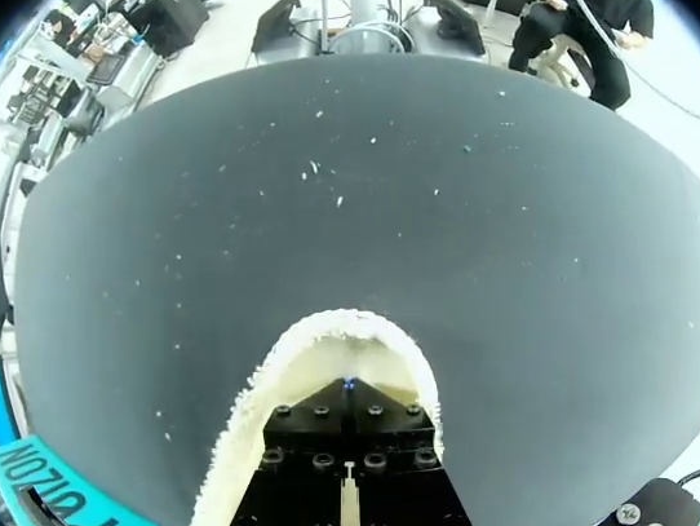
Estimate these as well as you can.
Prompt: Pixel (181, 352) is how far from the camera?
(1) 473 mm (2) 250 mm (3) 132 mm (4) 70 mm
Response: (3)

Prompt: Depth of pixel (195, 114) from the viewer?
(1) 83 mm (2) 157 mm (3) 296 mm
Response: (2)

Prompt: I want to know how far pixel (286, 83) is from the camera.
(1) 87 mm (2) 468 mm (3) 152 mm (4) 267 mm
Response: (3)

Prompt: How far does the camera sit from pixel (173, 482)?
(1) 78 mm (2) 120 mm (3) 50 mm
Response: (2)

